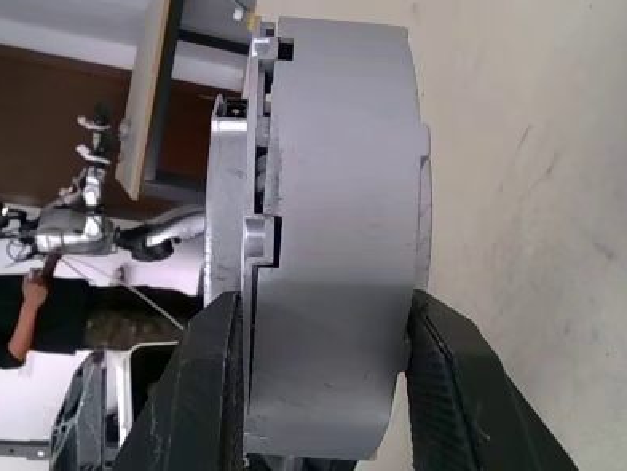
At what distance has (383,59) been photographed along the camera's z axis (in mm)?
106

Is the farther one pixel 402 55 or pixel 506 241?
pixel 506 241

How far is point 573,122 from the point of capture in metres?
0.225

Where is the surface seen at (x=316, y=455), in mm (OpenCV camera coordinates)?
(0, 37, 109)

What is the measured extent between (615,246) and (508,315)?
0.170ft

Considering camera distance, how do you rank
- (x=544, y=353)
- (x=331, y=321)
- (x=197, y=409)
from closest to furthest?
(x=197, y=409) < (x=331, y=321) < (x=544, y=353)

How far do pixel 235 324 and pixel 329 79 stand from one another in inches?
1.62

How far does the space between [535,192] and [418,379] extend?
0.165m

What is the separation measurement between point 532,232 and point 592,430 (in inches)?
2.74

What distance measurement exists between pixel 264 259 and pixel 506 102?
0.633 ft

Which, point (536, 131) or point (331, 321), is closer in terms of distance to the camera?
point (331, 321)

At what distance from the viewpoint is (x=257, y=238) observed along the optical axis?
93 mm

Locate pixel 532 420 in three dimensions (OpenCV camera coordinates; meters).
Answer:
(0.025, 0.021, 0.076)

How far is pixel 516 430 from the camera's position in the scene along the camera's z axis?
7.5 cm

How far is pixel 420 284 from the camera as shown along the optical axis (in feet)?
0.324

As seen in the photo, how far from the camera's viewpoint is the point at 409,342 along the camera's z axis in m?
0.097

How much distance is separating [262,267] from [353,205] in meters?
0.016

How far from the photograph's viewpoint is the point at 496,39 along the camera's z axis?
266mm

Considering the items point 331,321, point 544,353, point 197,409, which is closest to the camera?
point 197,409

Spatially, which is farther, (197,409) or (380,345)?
(380,345)

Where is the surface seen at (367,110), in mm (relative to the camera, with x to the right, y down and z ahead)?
(8, -19, 98)

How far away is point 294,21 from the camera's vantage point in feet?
0.362

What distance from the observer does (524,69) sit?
250mm
